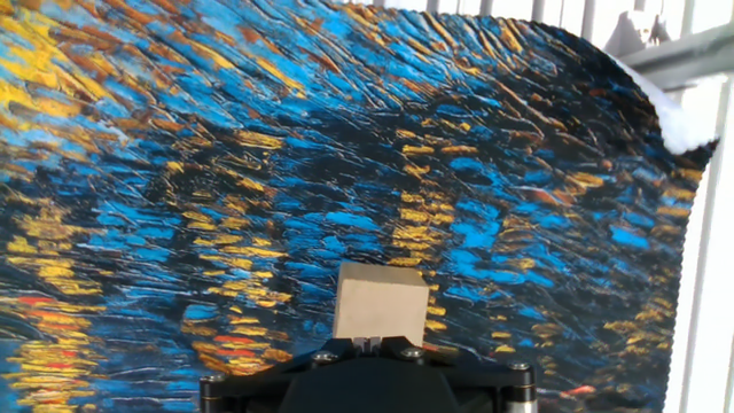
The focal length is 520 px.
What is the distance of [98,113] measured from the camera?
36.9cm

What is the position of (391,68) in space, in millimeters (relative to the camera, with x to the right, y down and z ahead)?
(15, -107, 382)

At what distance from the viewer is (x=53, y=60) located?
1.188 ft

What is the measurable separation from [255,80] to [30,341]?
253 mm

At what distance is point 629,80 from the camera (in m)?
0.371

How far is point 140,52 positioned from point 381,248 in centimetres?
22.3

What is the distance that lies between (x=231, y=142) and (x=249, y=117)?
2.3 cm

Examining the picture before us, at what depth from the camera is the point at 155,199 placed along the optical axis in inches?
14.93

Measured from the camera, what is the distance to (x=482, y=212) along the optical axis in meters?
0.399

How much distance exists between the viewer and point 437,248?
399 millimetres

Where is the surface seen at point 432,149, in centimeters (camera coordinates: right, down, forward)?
(4.6, -4.8, 39.1)

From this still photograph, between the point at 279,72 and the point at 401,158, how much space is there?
10.9 centimetres

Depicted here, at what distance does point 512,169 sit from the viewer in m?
0.397

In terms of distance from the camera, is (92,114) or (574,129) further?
(574,129)

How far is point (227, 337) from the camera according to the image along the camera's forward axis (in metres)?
0.393

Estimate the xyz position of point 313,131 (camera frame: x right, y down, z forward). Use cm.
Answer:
(-4.3, -6.1, 38.3)

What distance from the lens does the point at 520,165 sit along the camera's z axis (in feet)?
1.303

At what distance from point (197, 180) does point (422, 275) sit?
0.600ft

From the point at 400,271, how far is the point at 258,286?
10.8cm
